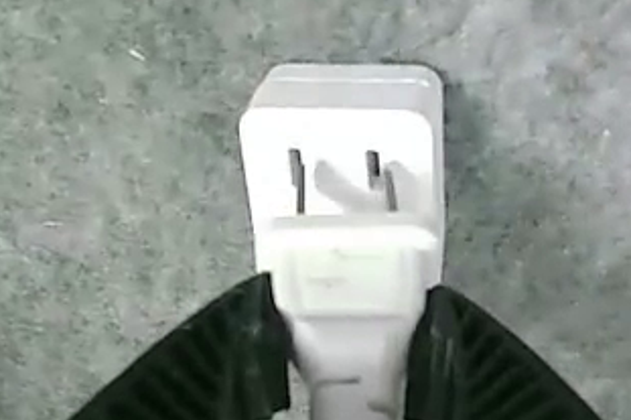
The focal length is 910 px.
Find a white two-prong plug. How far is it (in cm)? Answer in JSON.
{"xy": [339, 143], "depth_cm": 13.0}
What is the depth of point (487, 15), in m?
0.141
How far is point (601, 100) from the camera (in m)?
0.146
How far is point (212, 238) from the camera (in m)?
0.173
